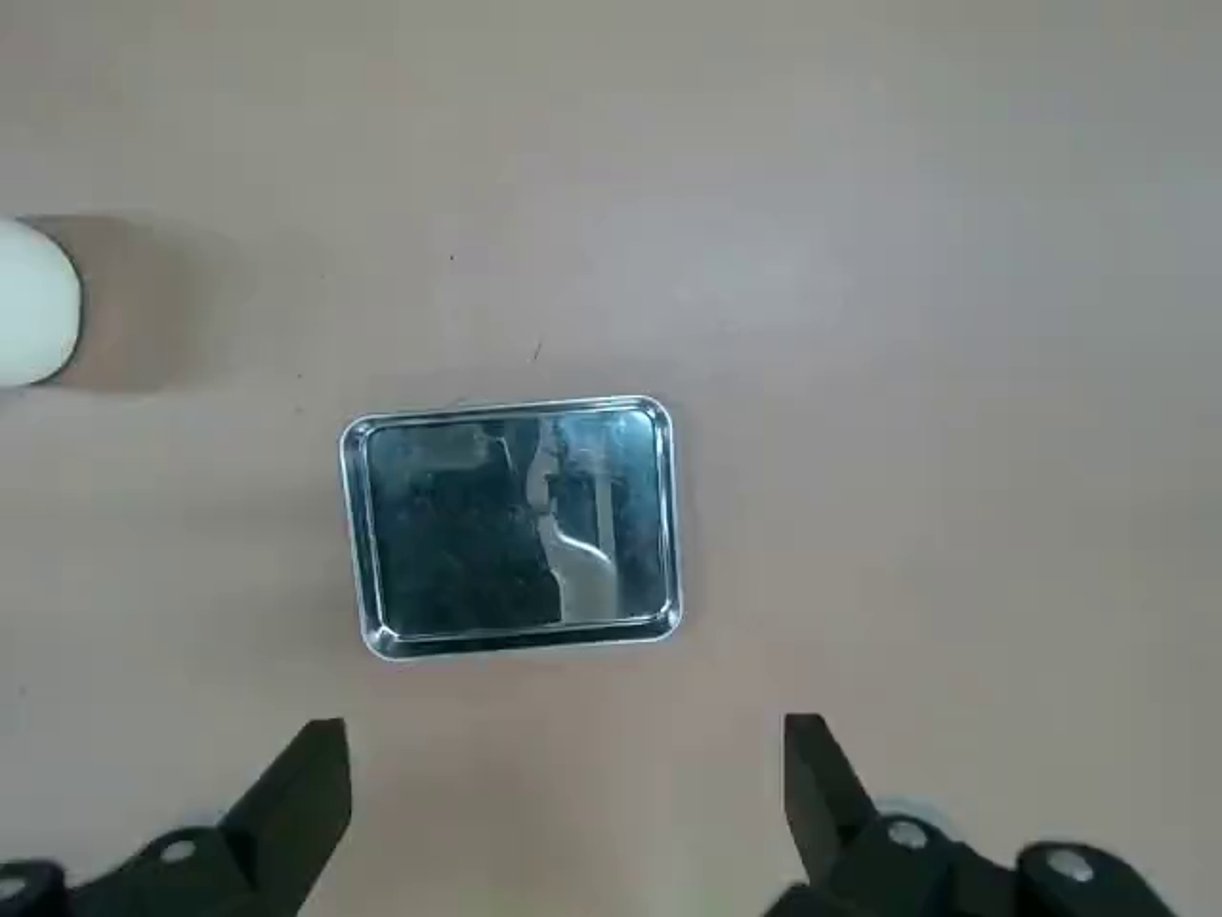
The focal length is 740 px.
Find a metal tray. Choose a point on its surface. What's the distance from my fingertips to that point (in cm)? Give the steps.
Where the fingertips would meet: pixel (572, 721), depth: about 15.6 cm
Metal tray: pixel (516, 526), depth: about 61.1 cm
Ahead = object depth - fingertip depth = 61.1 - 15.6 = 45.5 cm
Right of the fingertips: about -7.1 cm
Down from the fingertips: about -0.1 cm
Distance = sqrt(ahead^2 + right^2 + down^2) = sqrt(45.5^2 + (-7.1)^2 + (-0.1)^2) = 46.1 cm
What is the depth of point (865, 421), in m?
0.612
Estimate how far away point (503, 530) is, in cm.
61.1
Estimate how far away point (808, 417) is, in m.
0.611
